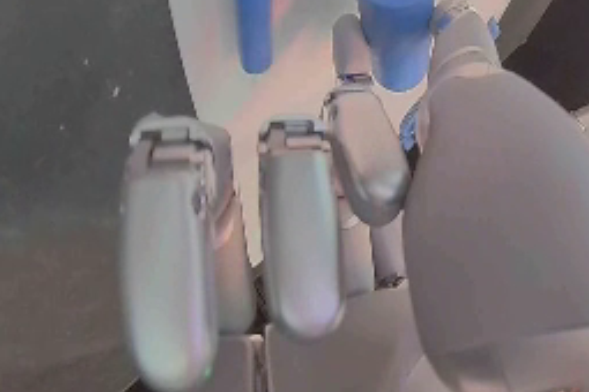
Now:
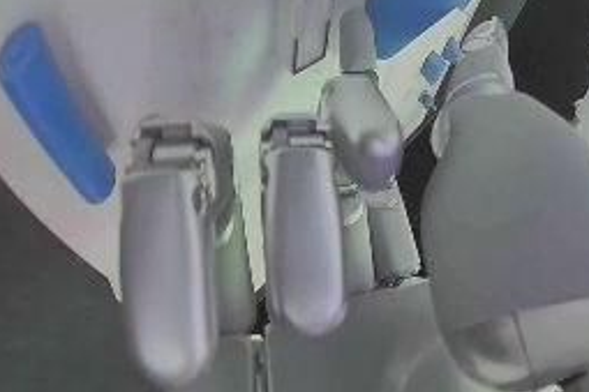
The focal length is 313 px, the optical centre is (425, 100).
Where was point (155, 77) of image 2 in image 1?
out of view
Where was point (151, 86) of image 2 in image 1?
out of view
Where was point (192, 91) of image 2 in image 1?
[334, 6]
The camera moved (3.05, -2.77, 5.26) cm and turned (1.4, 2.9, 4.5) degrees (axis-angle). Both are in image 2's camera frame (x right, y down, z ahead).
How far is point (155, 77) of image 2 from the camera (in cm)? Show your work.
Match in image 1: out of view, so can't triangulate
Depth ≈ 8.1 cm
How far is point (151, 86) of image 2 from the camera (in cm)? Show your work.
Match in image 1: out of view, so can't triangulate
Depth ≈ 8.1 cm
